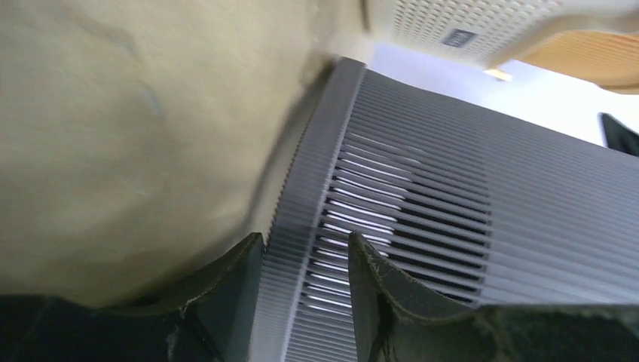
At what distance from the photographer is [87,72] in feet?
0.18

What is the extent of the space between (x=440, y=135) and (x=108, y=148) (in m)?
0.17

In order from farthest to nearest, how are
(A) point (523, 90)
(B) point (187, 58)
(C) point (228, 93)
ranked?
(A) point (523, 90) → (C) point (228, 93) → (B) point (187, 58)

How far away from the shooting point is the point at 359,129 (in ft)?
0.58

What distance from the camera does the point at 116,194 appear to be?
0.223 feet

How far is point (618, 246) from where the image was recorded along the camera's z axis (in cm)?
16.9

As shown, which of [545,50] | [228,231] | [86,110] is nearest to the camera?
[86,110]

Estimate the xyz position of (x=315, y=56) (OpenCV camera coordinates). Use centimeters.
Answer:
(-0.5, -7.7, 19.4)

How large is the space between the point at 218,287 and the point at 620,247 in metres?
0.20

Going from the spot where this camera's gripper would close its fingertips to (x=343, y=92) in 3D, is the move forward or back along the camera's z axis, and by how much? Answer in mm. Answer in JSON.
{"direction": "forward", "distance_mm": 36}

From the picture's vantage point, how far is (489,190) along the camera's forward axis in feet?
0.56

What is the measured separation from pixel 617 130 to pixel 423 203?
0.50 metres

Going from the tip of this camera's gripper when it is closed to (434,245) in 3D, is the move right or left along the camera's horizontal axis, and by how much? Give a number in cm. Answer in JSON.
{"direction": "right", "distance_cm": 6.0}

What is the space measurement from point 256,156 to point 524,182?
146mm

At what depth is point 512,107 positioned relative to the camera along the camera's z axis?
2.365 feet

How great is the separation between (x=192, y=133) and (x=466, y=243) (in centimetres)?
13.3

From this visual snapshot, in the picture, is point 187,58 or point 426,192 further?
point 426,192

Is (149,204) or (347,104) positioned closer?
(149,204)

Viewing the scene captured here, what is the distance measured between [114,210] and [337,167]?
11.1 centimetres

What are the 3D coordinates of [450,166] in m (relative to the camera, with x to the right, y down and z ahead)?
(0.069, -0.010, 0.175)

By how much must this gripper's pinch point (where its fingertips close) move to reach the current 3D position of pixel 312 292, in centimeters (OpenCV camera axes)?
(0.2, 2.5, -0.2)

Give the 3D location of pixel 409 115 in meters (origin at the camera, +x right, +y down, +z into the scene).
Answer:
(0.050, -0.041, 0.190)

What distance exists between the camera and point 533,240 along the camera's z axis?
16.3 centimetres

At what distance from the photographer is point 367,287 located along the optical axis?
0.09m

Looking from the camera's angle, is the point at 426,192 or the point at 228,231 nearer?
the point at 228,231

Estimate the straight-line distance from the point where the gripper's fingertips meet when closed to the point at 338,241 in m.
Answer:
0.01

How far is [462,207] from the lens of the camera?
0.539ft
